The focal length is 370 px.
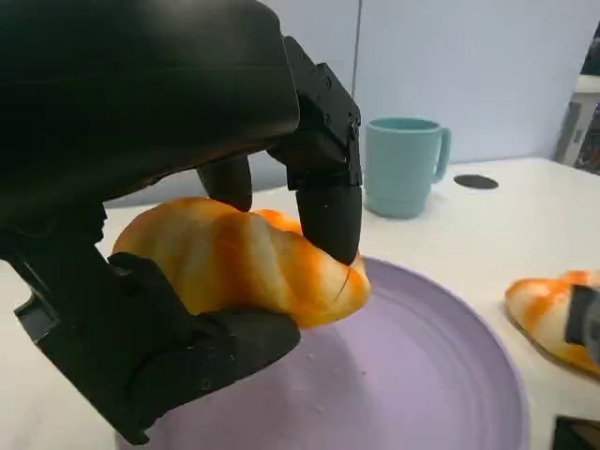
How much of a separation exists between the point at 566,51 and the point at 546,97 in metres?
0.065

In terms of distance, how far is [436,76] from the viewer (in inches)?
19.31

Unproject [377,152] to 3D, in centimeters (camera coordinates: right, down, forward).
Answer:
(7.2, -7.5, 37.1)

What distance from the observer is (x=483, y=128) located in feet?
1.803

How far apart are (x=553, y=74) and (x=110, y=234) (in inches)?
24.71

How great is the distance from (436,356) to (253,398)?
0.353ft

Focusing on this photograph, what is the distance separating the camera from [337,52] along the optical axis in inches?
17.38

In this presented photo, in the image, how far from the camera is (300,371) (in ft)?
0.694

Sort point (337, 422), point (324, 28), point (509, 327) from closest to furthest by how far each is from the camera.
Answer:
point (337, 422) → point (509, 327) → point (324, 28)

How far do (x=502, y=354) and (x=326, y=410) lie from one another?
97mm

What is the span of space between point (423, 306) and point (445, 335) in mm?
25

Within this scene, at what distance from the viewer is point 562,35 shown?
508 millimetres

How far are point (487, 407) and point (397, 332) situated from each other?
2.63 inches

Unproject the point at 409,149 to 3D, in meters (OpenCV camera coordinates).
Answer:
(0.100, -0.075, 0.356)

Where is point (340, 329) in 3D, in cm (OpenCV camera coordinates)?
(2.3, 6.7, 24.0)

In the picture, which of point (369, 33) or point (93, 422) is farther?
point (369, 33)

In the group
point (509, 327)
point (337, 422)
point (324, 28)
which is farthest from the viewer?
point (324, 28)

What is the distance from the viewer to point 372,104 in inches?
19.13

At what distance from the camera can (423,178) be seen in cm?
37.8

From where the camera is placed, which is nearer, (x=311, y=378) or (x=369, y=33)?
(x=311, y=378)

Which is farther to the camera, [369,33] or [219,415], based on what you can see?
[369,33]

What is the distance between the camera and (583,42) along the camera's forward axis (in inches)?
20.48

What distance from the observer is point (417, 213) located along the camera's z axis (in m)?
0.402
